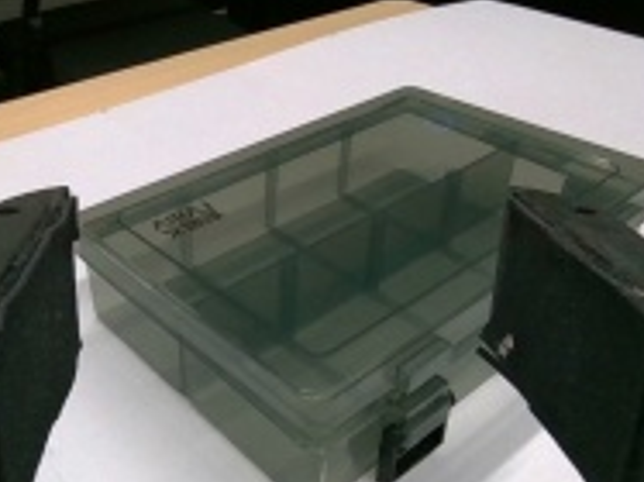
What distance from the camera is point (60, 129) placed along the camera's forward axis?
44.0 cm

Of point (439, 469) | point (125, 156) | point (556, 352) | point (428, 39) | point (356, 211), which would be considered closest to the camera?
point (556, 352)

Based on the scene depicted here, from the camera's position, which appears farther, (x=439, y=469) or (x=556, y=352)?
(x=439, y=469)

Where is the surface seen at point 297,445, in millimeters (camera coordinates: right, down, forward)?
(-7, 57, 209)

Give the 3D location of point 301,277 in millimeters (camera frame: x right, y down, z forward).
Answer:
(-9, 13, 280)

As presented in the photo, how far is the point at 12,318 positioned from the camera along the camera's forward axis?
7.6 centimetres

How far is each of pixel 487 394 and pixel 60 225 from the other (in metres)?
0.21

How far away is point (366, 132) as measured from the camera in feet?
1.24

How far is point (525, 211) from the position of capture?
0.339 feet

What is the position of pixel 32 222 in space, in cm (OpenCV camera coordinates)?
(-3.6, -0.2, 9.0)

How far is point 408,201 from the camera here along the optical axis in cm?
31.2

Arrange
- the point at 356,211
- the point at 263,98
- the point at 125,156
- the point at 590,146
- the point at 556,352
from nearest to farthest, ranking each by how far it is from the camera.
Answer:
the point at 556,352 → the point at 590,146 → the point at 356,211 → the point at 125,156 → the point at 263,98

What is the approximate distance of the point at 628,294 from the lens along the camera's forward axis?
83mm

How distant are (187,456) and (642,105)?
39.7cm

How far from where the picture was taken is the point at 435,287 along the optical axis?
325 millimetres

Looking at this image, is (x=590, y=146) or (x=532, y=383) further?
(x=590, y=146)

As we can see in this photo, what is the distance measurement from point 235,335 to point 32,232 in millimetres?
181

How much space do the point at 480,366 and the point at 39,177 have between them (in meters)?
0.25

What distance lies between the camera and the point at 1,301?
75mm

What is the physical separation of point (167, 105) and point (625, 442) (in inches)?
16.82

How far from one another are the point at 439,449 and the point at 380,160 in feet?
0.60

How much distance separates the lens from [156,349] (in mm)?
265

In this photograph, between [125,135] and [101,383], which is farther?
[125,135]
